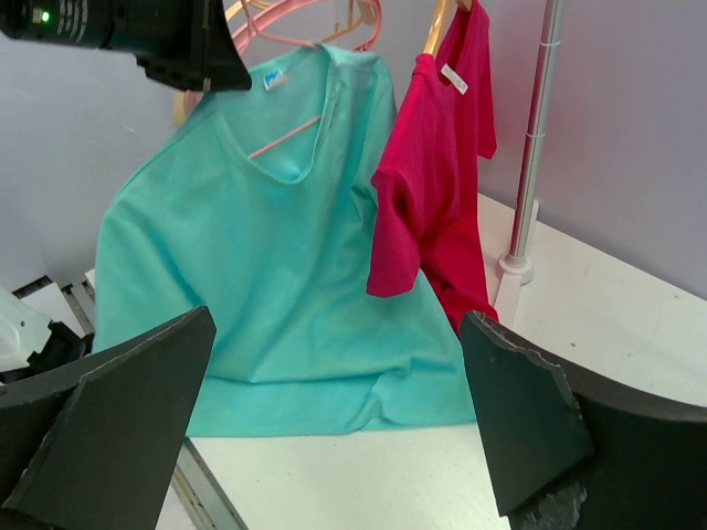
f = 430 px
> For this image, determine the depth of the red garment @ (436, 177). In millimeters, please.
about 576 millimeters
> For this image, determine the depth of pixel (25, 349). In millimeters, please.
about 484 millimeters
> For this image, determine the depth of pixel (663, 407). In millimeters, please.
about 69 millimeters
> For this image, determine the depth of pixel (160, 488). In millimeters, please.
about 111 millimeters
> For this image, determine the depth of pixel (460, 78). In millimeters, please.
about 551 millimeters
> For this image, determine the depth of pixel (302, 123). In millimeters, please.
about 473 millimeters
